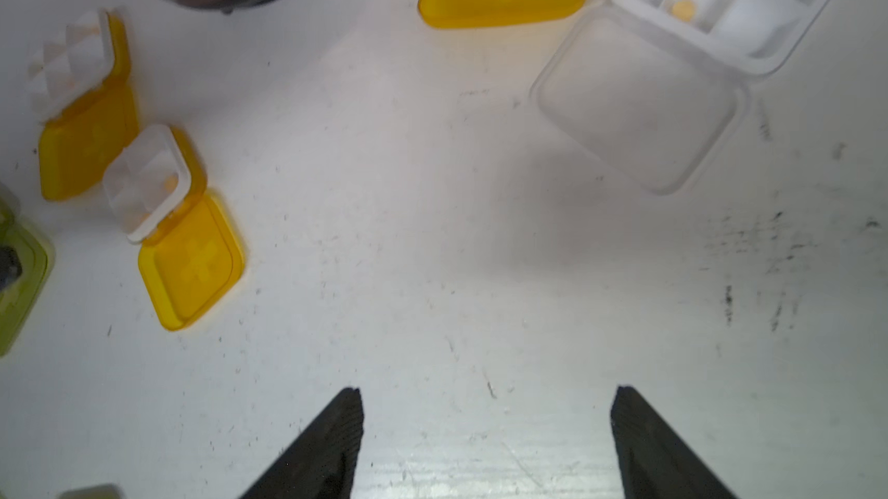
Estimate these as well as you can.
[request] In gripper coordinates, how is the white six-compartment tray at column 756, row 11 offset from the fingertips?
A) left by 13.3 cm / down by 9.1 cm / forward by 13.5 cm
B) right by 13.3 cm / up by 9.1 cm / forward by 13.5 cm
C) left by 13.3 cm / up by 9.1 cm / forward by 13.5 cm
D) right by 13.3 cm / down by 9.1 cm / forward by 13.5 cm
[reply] B
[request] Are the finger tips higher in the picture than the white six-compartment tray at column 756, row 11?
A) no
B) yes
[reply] A
